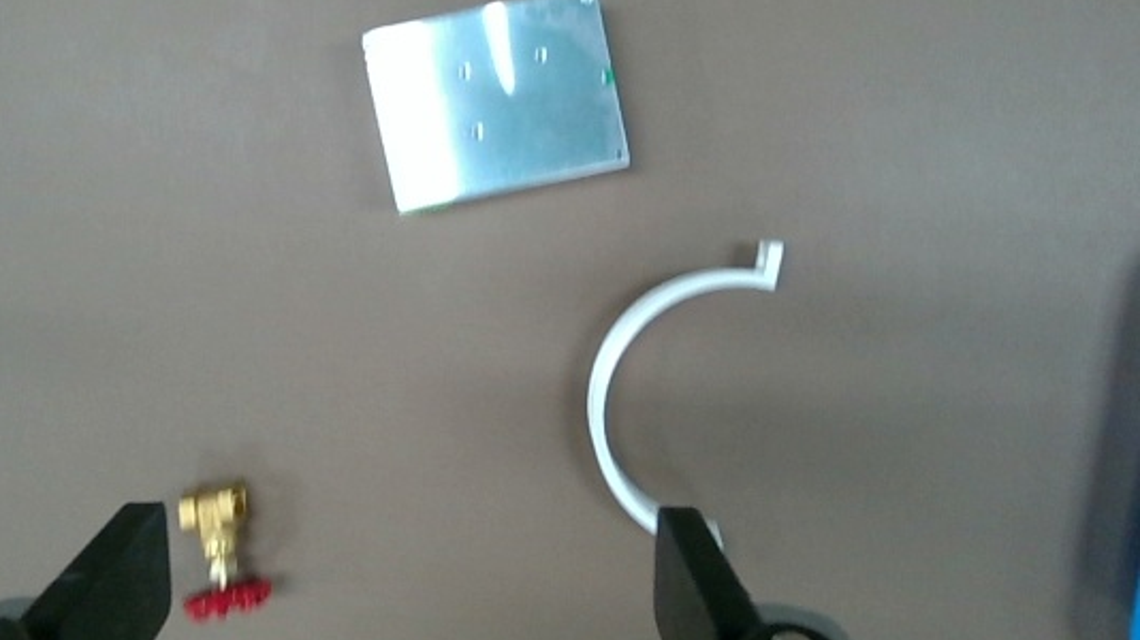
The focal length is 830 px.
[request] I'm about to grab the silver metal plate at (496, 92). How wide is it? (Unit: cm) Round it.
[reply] 13
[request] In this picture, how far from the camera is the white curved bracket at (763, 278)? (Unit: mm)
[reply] 464
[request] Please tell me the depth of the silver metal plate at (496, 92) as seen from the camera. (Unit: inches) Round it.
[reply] 18
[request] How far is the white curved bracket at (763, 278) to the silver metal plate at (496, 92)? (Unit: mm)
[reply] 182
